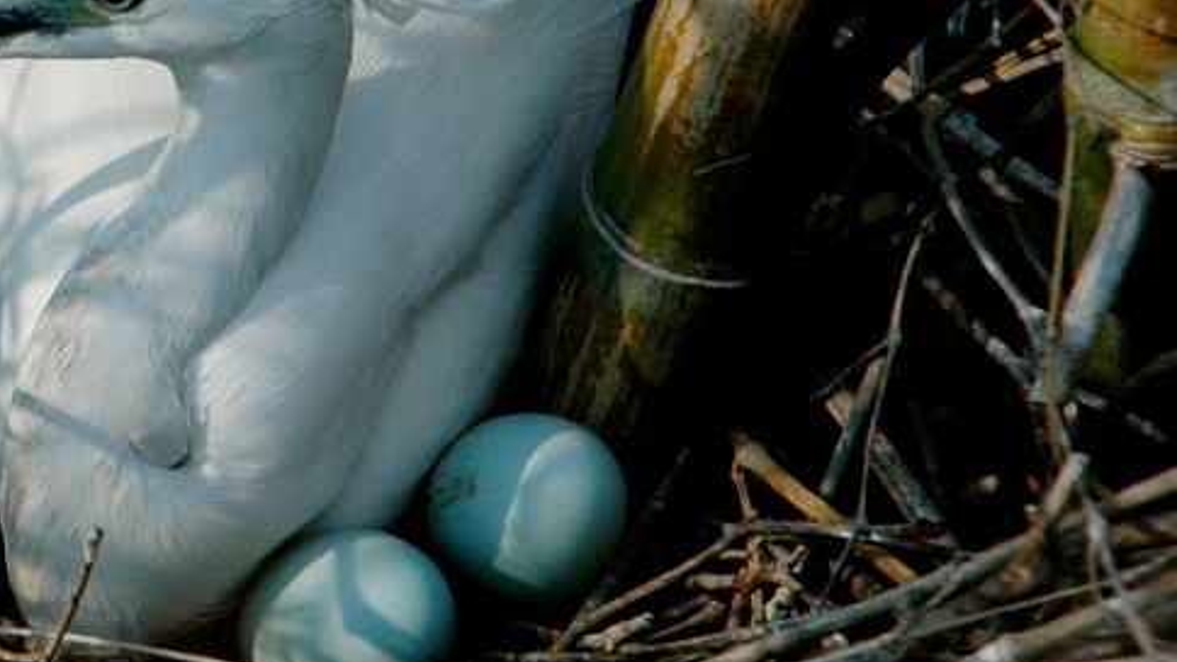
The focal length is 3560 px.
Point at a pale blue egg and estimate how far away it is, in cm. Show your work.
Pixel: (346, 614)
Opposite edges: (239, 624), (451, 607)
Span in pixels = sqrt((451 - 239)^2 + (624 - 607)^2) = 213 px
True span: about 4.2 cm
Distance = focal length * true span / span in pixels = 3560 * 4.2 / 213 = 70.2 cm
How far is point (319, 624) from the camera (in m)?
0.698
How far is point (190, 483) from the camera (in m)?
0.714
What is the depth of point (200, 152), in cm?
71.7
